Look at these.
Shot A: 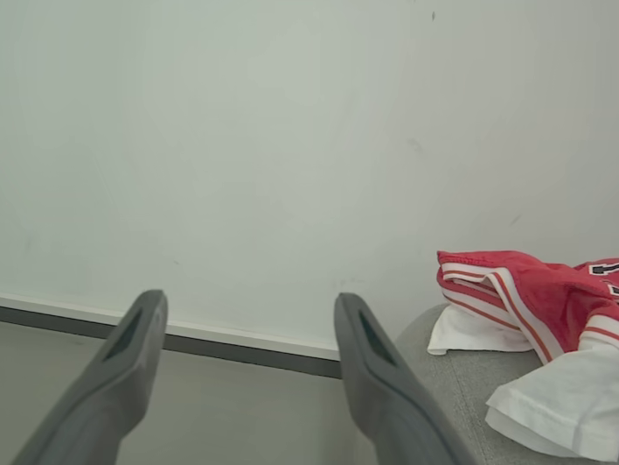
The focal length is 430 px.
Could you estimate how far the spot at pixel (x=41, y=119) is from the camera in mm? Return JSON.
{"result_mm": 635}
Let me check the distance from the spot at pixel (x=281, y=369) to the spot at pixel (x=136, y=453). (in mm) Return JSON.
{"result_mm": 301}
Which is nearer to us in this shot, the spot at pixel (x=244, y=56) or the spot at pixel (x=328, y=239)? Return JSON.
{"result": "spot at pixel (x=244, y=56)"}
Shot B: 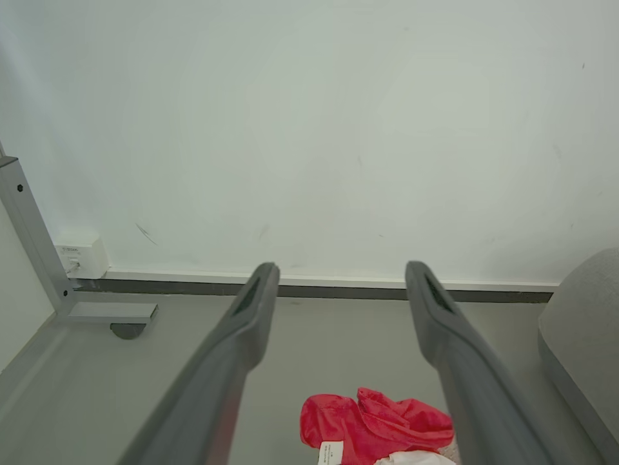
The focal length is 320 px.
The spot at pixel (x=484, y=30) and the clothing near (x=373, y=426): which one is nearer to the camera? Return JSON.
{"result": "clothing near (x=373, y=426)"}
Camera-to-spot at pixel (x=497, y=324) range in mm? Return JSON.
{"result_mm": 772}
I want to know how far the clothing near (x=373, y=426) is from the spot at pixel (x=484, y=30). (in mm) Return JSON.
{"result_mm": 666}
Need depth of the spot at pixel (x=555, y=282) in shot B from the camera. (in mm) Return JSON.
{"result_mm": 819}
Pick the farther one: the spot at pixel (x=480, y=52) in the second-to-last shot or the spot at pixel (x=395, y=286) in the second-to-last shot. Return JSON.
{"result": "spot at pixel (x=395, y=286) in the second-to-last shot"}
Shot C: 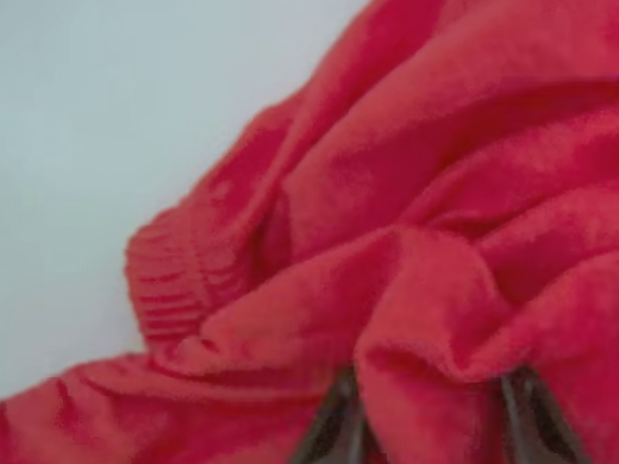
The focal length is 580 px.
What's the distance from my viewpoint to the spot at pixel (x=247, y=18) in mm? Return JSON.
{"result_mm": 149}
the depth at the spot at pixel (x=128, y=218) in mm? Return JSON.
{"result_mm": 143}
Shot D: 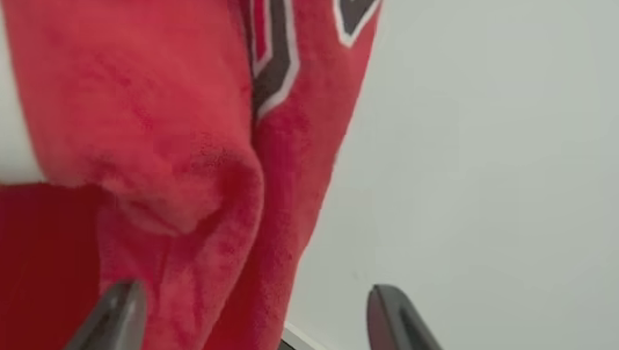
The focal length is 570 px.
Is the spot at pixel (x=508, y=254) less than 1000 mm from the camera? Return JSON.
{"result": true}
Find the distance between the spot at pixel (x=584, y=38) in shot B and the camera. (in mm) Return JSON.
{"result_mm": 535}
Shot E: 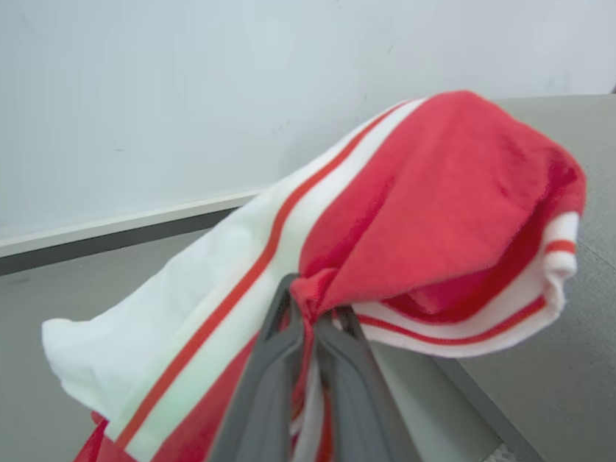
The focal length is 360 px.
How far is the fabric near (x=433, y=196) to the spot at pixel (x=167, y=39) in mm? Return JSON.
{"result_mm": 537}
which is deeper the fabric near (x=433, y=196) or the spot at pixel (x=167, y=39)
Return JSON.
{"result": "spot at pixel (x=167, y=39)"}
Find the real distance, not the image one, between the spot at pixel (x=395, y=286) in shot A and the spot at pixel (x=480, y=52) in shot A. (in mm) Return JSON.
{"result_mm": 348}
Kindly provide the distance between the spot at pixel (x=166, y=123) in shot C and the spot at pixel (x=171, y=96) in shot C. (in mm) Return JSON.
{"result_mm": 6}
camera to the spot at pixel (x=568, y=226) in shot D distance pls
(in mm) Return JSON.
{"result_mm": 607}
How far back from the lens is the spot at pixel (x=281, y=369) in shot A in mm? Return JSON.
{"result_mm": 791}
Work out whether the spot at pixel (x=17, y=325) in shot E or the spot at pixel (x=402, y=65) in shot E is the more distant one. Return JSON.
{"result": "spot at pixel (x=402, y=65) in shot E"}
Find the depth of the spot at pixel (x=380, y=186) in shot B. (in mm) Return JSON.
{"result_mm": 685}
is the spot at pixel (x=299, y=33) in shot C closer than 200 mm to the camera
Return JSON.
{"result": true}
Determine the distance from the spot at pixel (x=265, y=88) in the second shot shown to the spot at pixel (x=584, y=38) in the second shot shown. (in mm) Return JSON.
{"result_mm": 599}
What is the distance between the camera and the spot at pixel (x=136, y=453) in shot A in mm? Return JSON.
{"result_mm": 579}
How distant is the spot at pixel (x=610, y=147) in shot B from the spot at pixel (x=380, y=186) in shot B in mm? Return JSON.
{"result_mm": 515}
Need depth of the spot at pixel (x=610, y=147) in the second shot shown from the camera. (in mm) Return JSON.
{"result_mm": 630}
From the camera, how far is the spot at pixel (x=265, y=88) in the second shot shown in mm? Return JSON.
{"result_mm": 596}
